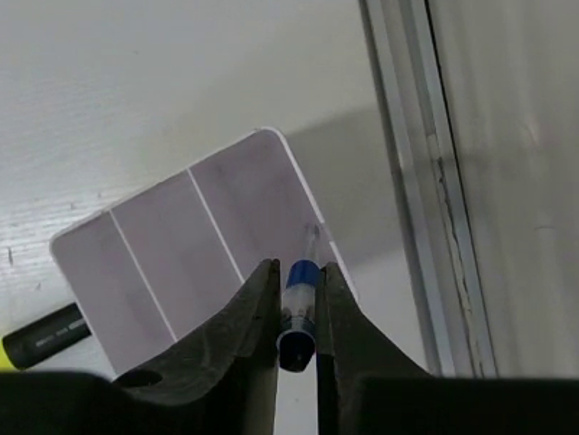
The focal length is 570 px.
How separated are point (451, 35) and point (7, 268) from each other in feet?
1.163

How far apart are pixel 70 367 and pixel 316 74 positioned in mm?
264

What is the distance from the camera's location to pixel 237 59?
0.381 meters

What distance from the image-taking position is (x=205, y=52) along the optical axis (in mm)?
381

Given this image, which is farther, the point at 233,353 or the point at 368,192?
the point at 368,192

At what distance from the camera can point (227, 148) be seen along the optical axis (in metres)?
0.271

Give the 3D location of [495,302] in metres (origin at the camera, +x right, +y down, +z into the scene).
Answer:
(0.150, 0.062, 0.405)

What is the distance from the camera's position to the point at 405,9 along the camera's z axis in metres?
0.423

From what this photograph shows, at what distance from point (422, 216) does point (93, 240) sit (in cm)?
22.5

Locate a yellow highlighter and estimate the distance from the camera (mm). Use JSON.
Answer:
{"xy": [28, 343], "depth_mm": 386}

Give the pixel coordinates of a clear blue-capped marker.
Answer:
(302, 285)

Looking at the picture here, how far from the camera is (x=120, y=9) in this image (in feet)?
1.240

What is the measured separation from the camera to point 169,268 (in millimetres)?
350

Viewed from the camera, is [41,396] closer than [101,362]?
Yes

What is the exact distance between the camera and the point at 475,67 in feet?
1.224

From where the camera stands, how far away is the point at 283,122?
0.385 meters

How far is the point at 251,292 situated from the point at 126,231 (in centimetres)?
20.3

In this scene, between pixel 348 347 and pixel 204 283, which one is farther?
pixel 204 283

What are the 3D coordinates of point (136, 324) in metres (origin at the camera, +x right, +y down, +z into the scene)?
(-0.098, 0.069, 0.374)
